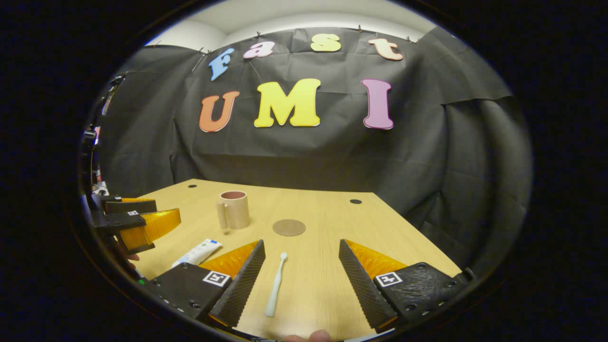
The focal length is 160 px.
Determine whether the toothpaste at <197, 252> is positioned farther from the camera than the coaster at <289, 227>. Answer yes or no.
no

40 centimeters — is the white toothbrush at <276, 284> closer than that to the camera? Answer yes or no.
yes

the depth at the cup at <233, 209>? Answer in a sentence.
In this image, the depth of the cup at <233, 209> is roughly 0.331 meters.

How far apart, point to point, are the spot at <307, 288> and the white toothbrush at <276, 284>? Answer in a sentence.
The segment joining the spot at <307, 288> and the white toothbrush at <276, 284> has a length of 0.051 meters.

